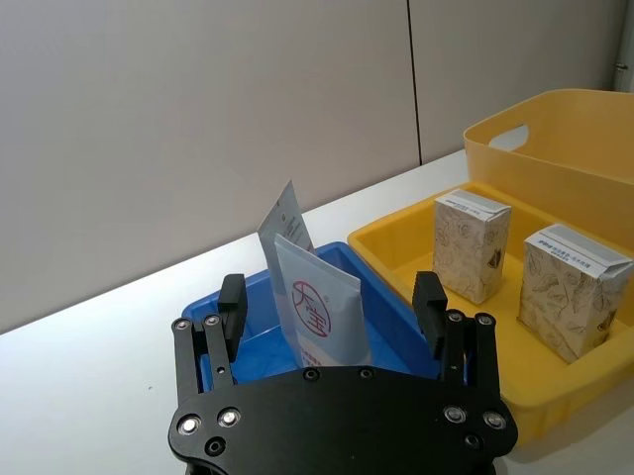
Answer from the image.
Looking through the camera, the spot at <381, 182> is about 26 in away.
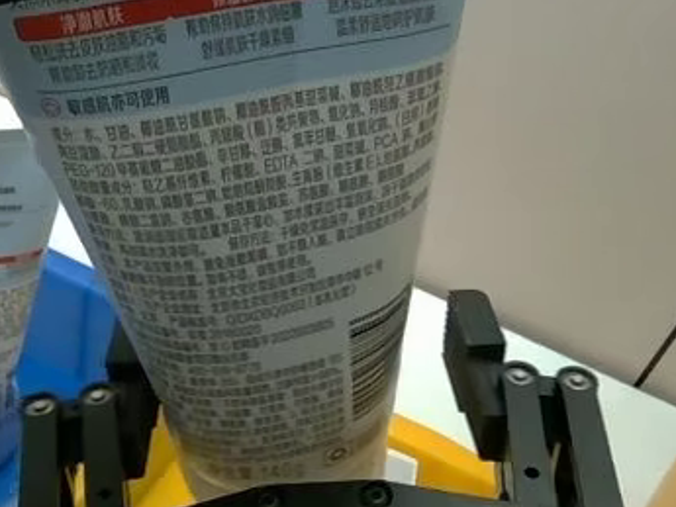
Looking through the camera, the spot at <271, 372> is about 5 in away.
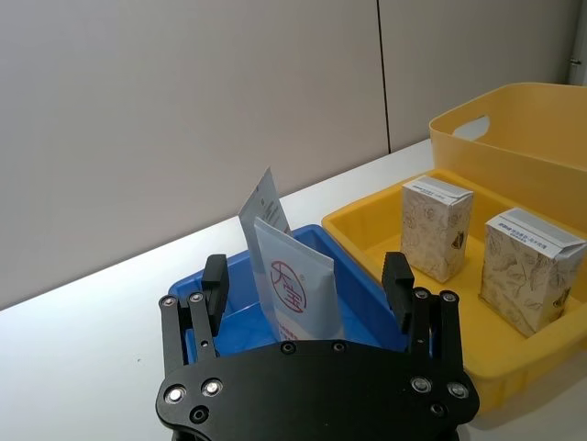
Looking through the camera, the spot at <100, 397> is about 14 in away.
